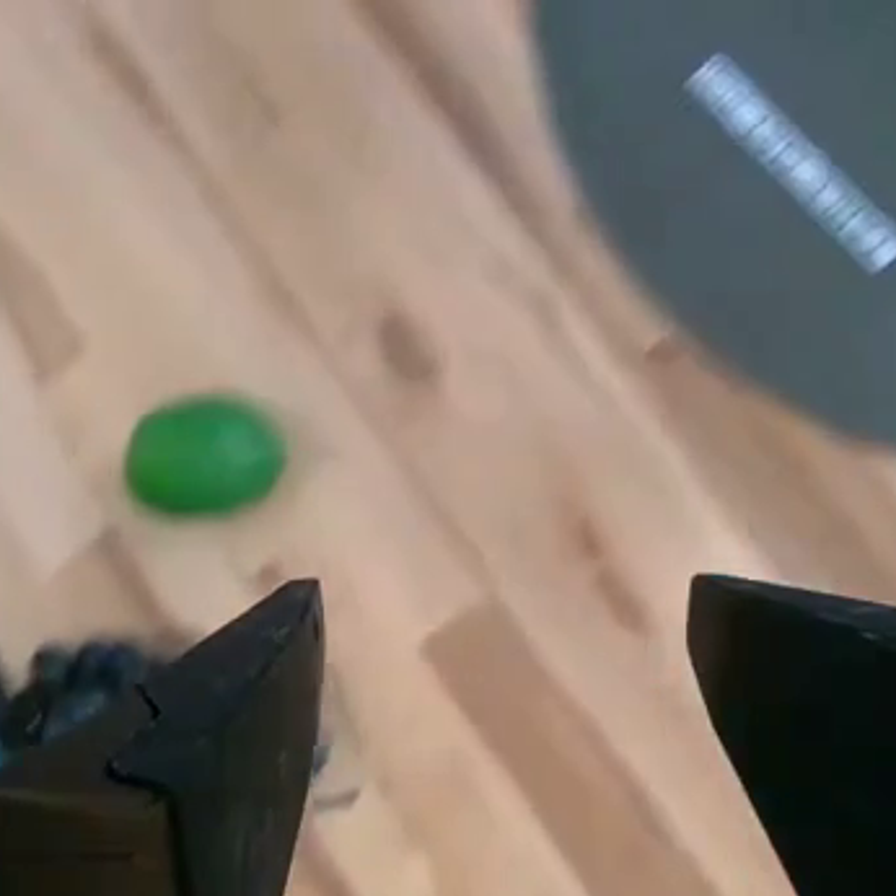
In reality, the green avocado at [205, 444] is 6 centimeters wide.
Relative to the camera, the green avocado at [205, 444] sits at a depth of 32 centimeters.
